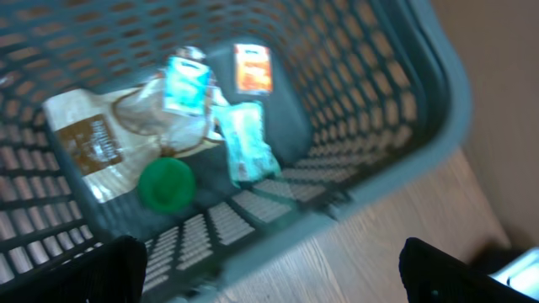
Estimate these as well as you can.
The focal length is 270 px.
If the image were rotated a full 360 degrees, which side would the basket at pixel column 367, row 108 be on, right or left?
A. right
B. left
A

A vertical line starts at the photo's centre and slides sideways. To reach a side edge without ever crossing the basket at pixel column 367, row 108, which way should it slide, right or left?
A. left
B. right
A

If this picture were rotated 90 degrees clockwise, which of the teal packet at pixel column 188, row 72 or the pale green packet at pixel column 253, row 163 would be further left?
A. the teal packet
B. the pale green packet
B

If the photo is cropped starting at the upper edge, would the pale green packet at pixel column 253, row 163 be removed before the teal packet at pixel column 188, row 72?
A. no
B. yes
A

